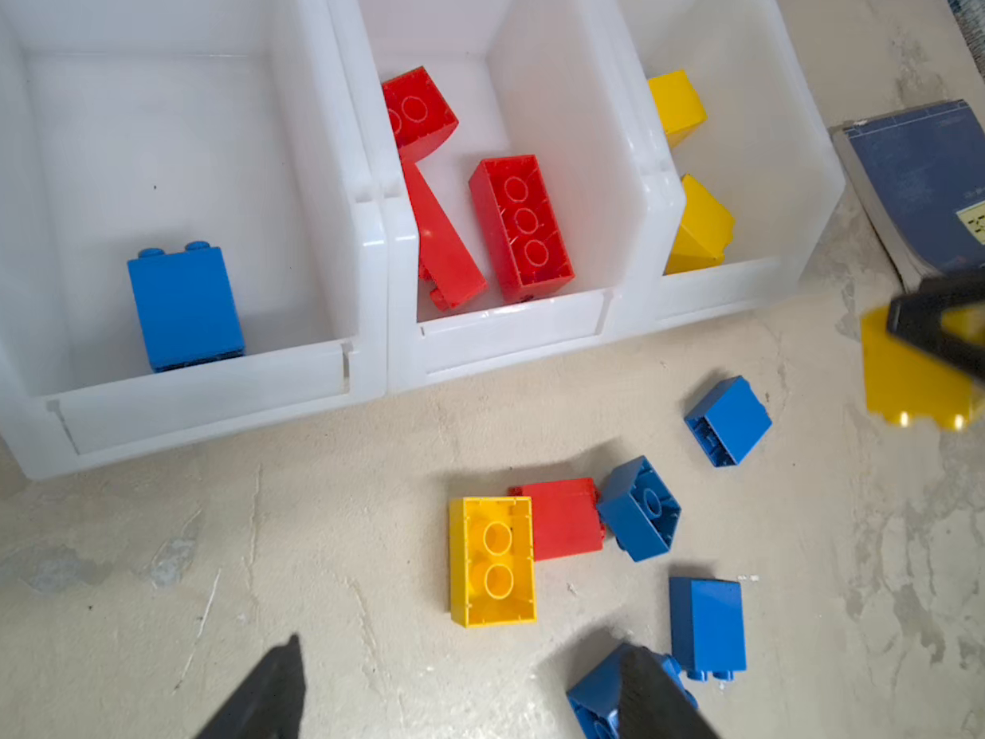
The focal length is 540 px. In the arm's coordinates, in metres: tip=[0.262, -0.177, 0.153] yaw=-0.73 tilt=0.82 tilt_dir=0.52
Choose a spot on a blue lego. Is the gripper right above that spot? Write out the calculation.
Blue lego: pixel (183, 297)
Going straight down, the gripper lands at: (345, 609)
Error right in the picture ≈ -0.069 m
Error up in the picture ≈ 0.104 m
Picture right, in the arm's axes = (cos(yaw), sin(yaw)) = (cos(-0.73), sin(-0.73)) = (0.745, -0.667)
Picture up, in the arm's axes = (-sin(yaw), cos(yaw)) = (0.667, 0.745)
Move = error right * picture right + error up * picture up = -0.069 * (0.745, -0.667) + 0.104 * (0.667, 0.745) = (0.018, 0.124) m
New position = tip + move = (0.262, -0.177) + (0.018, 0.124) = (0.280, -0.053) m
Distance to move = sqrt(0.018^2 + 0.124^2) = 0.125 m
Lined up (within 0.02 m)? 0.125 >= 0.02, so no
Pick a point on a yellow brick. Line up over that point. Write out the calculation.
Yellow brick: pixel (492, 523)
Going straight down, the gripper lands at: (345, 609)
Error right in the picture ≈ 0.057 m
Error up in the picture ≈ 0.031 m
Picture right, in the arm's axes = (cos(yaw), sin(yaw)) = (cos(-0.73), sin(-0.73)) = (0.745, -0.667)
Picture up, in the arm's axes = (-sin(yaw), cos(yaw)) = (0.667, 0.745)
Move = error right * picture right + error up * picture up = 0.057 * (0.745, -0.667) + 0.031 * (0.667, 0.745) = (0.063, -0.015) m
New position = tip + move = (0.262, -0.177) + (0.063, -0.015) = (0.325, -0.192) m
Distance to move = sqrt(0.063^2 + (-0.015)^2) = 0.065 m
Lined up to begin with (within 0.02 m)? 0.065 >= 0.02, so no
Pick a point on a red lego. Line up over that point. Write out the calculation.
Red lego: pixel (513, 207)
Going straight down, the gripper lands at: (345, 609)
Error right in the picture ≈ 0.069 m
Error up in the picture ≈ 0.173 m
Picture right, in the arm's axes = (cos(yaw), sin(yaw)) = (cos(-0.73), sin(-0.73)) = (0.745, -0.667)
Picture up, in the arm's axes = (-sin(yaw), cos(yaw)) = (0.667, 0.745)
Move = error right * picture right + error up * picture up = 0.069 * (0.745, -0.667) + 0.173 * (0.667, 0.745) = (0.167, 0.083) m
New position = tip + move = (0.262, -0.177) + (0.167, 0.083) = (0.429, -0.094) m
Distance to move = sqrt(0.167^2 + 0.083^2) = 0.186 m
Lined up to begin with (within 0.02 m)? 0.186 >= 0.02, so no
